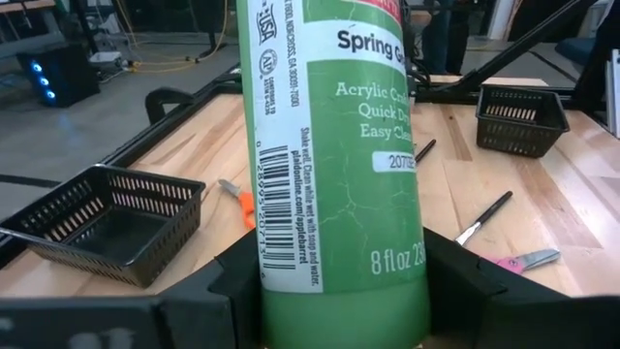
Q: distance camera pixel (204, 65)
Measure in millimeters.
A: About 3705 mm.
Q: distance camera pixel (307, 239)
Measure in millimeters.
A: About 67 mm.
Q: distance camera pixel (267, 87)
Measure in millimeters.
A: About 73 mm.
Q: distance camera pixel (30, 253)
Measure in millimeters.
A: About 320 mm.
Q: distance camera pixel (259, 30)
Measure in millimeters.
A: About 75 mm.
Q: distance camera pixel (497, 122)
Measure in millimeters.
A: About 432 mm.
